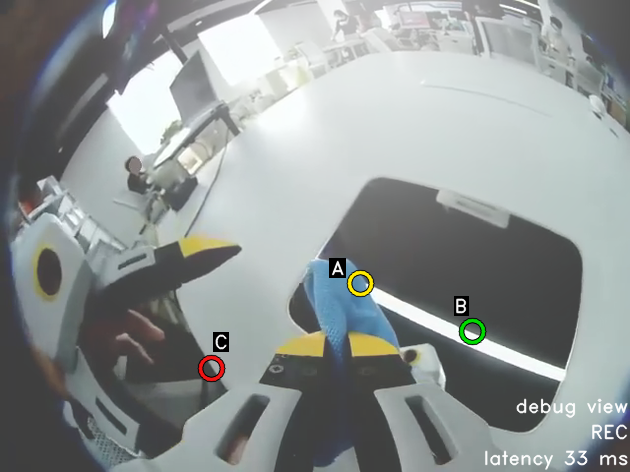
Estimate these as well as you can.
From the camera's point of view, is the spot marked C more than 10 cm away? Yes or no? yes
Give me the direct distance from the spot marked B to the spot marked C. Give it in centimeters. Straight-line distance, the spot marked B to the spot marked C: 23.5 cm.
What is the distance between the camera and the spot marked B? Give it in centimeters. The camera is separated from the spot marked B by 10.3 cm.
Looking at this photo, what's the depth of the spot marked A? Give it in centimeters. From the lens, the spot marked A is about 13.3 cm away.
